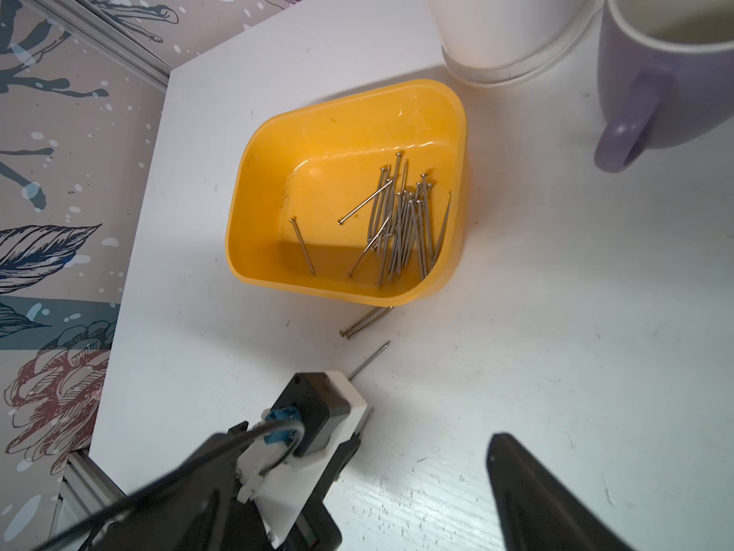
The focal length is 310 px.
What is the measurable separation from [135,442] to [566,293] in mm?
601

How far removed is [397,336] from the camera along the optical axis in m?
0.282

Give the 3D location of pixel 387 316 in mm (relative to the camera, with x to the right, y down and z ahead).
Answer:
(19, 35, 291)

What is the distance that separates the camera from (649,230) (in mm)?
208

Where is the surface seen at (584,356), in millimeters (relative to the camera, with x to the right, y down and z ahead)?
(148, 51, 215)

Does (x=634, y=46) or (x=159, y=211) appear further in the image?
(x=159, y=211)

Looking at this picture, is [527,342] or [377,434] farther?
[377,434]

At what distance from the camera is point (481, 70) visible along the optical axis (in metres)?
0.254

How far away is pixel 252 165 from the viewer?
1.101 ft

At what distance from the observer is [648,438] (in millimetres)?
193

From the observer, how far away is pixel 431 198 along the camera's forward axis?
284mm

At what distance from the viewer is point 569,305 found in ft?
0.731

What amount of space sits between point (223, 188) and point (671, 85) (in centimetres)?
47.3

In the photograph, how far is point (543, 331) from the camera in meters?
0.228

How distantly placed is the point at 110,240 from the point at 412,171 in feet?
2.038

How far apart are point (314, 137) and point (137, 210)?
0.512 meters

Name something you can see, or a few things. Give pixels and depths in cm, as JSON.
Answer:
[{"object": "purple mug", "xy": [680, 71], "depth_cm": 13.7}, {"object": "yellow storage box", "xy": [251, 191], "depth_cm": 34.0}, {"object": "single nail", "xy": [371, 358], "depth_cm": 29.2}]
